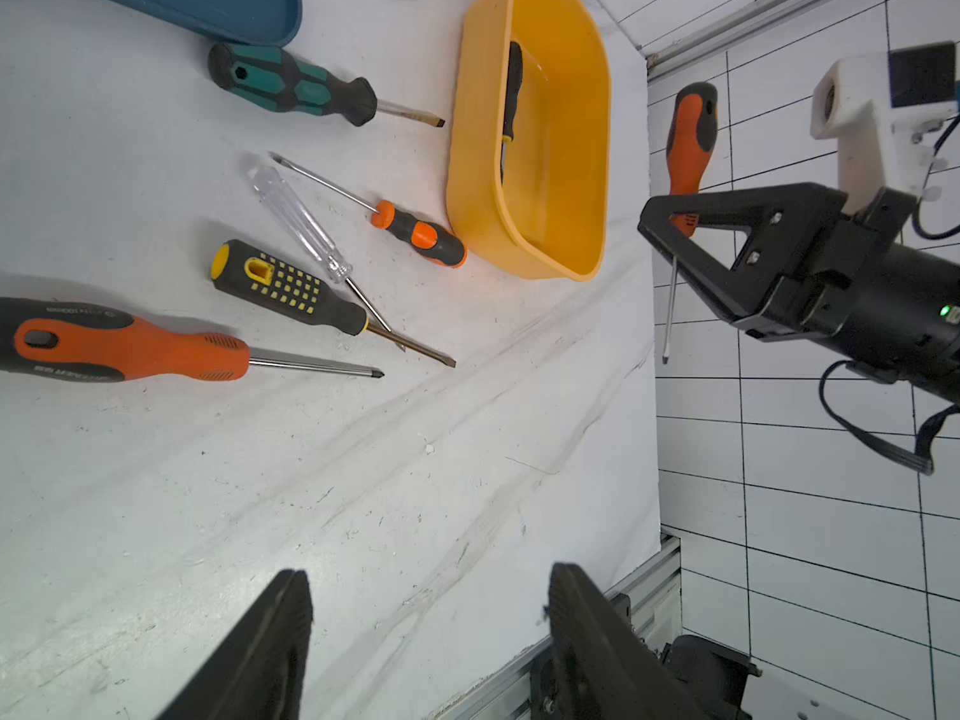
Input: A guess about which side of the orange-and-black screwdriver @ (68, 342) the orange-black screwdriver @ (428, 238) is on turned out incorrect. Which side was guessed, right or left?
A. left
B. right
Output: A. left
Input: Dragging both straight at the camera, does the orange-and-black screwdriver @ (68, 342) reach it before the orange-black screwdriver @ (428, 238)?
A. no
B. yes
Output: B. yes
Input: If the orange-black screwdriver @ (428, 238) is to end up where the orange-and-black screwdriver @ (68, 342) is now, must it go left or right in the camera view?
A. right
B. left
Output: B. left
